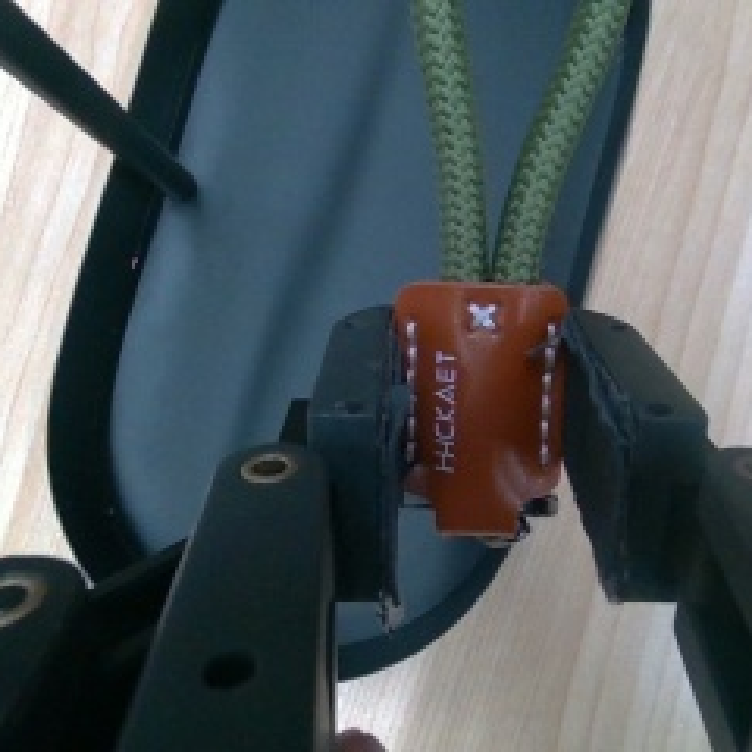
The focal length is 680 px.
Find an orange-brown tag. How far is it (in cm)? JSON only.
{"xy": [477, 330], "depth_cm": 9.4}
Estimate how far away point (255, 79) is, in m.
0.242
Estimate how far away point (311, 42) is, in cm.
24.2
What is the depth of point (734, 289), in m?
0.240
